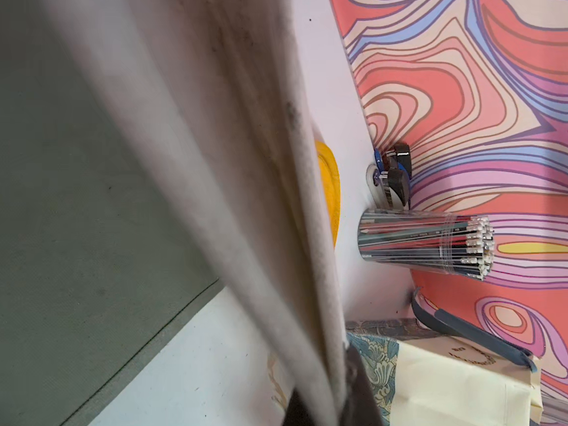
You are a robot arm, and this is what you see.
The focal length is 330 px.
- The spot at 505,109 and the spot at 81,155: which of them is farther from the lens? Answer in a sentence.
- As for the spot at 505,109 and the spot at 81,155, the farther away is the spot at 505,109.
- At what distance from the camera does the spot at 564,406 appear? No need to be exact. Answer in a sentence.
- From the viewpoint of this photo, the spot at 564,406 is 0.74 metres away.
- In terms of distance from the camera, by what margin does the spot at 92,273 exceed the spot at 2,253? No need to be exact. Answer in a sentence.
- The spot at 92,273 is farther from the camera than the spot at 2,253 by 0.03 metres.
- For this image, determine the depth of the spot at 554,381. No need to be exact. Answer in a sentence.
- From the viewpoint of this photo, the spot at 554,381 is 0.72 metres away.
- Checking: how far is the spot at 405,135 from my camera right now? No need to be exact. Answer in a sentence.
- The distance between the lens and the spot at 405,135 is 0.55 metres.
